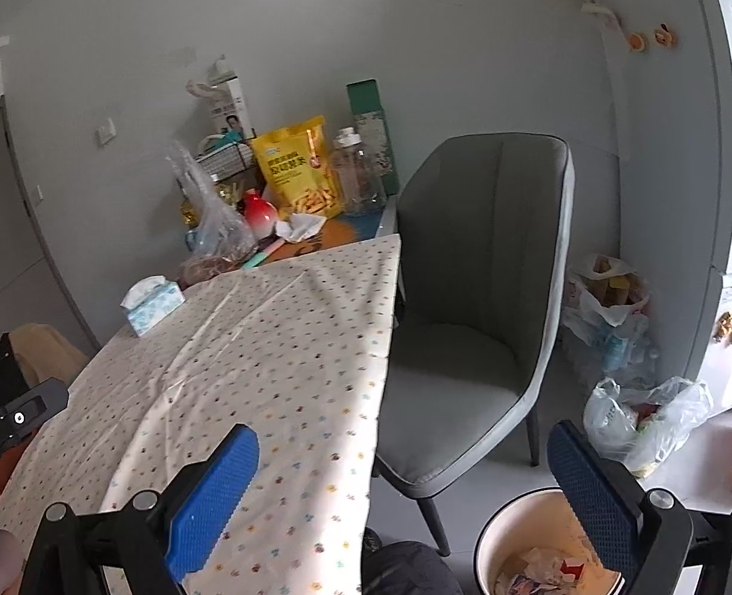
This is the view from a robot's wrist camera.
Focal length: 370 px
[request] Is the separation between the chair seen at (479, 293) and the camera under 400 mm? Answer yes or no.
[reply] no
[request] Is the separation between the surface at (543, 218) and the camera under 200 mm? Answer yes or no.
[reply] no
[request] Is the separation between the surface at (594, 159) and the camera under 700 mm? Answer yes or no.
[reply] no
